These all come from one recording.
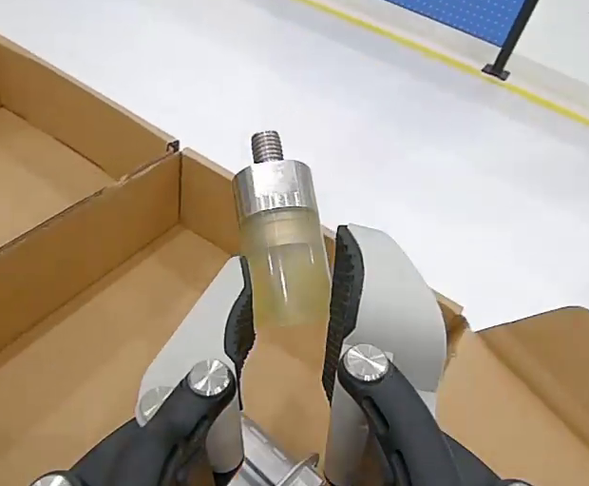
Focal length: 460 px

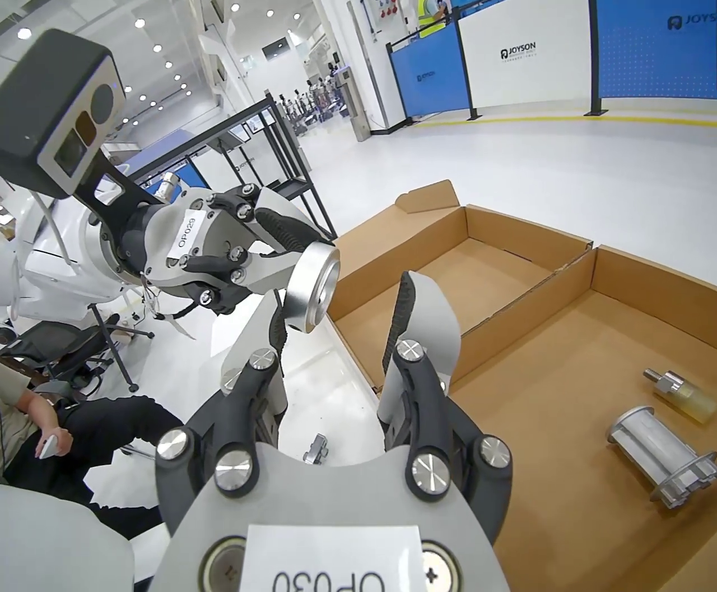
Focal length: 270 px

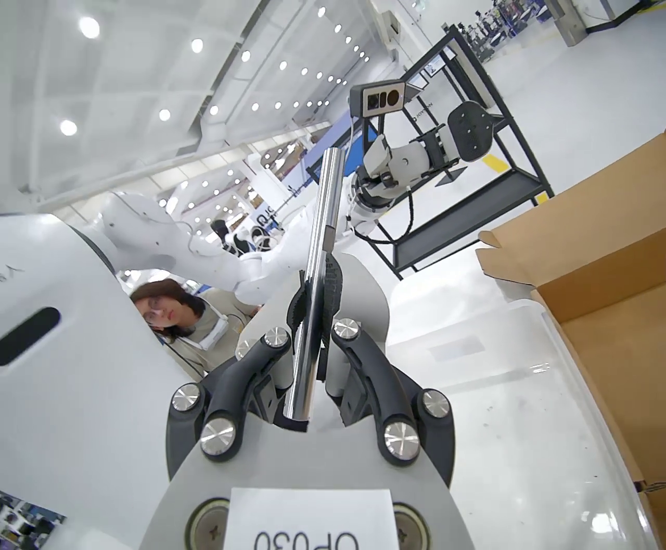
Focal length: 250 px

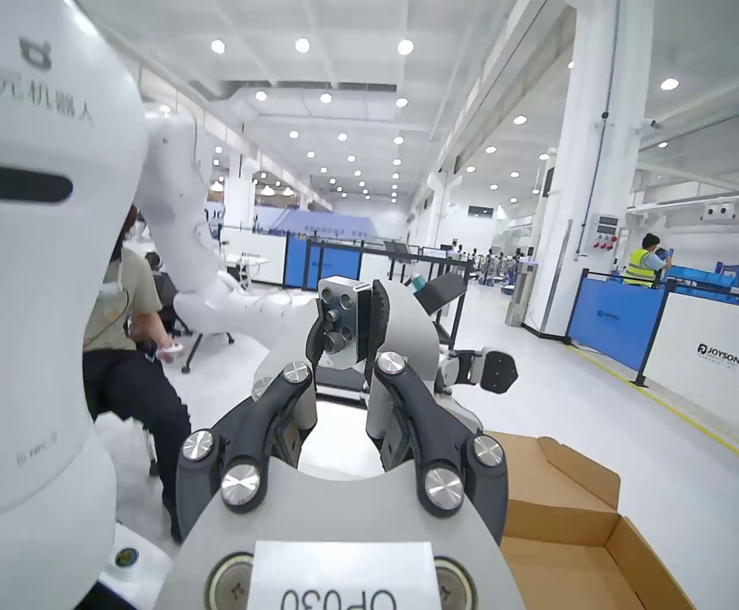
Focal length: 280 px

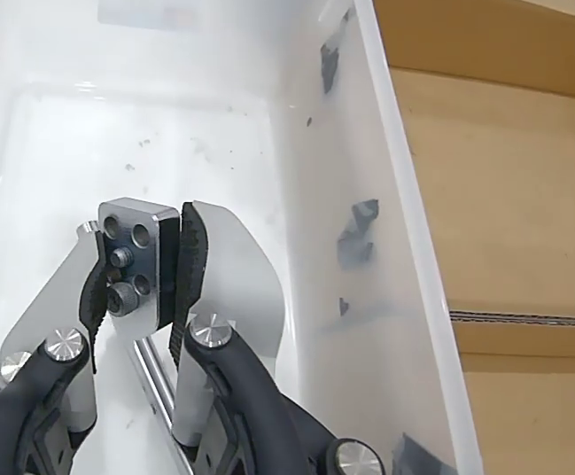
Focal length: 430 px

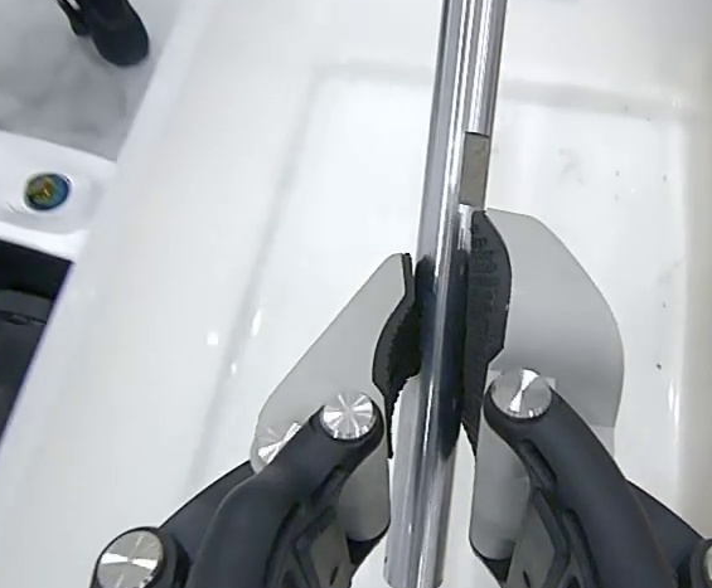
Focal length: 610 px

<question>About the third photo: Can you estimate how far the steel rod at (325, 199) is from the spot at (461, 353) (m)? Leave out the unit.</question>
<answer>0.30</answer>
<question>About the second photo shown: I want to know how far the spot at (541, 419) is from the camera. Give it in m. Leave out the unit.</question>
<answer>0.26</answer>
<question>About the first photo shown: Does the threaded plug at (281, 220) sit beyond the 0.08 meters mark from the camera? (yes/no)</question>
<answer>yes</answer>
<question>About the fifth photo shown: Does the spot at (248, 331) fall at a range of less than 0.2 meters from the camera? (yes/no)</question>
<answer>yes</answer>
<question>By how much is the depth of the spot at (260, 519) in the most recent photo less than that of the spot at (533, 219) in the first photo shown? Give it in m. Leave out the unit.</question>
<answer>1.54</answer>
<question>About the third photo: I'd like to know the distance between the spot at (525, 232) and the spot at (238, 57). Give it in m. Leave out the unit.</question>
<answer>4.92</answer>
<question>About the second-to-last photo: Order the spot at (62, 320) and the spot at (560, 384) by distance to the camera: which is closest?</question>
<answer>spot at (62, 320)</answer>
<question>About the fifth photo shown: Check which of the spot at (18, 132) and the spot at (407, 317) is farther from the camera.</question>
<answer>spot at (18, 132)</answer>
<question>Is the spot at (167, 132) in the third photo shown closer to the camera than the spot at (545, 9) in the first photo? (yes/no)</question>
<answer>no</answer>
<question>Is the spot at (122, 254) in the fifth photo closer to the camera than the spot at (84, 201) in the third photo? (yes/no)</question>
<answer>yes</answer>
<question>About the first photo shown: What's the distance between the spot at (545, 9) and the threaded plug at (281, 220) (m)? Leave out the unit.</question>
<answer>2.72</answer>
